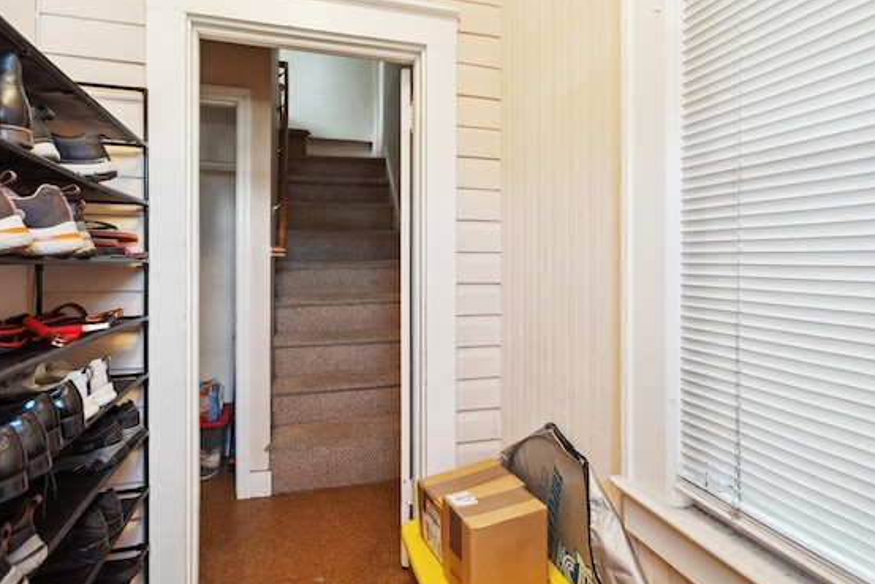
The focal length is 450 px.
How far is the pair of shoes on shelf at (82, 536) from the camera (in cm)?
111.6
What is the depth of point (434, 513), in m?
1.259
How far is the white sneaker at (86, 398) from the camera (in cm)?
109.3
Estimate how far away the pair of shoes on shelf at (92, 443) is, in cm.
117.9
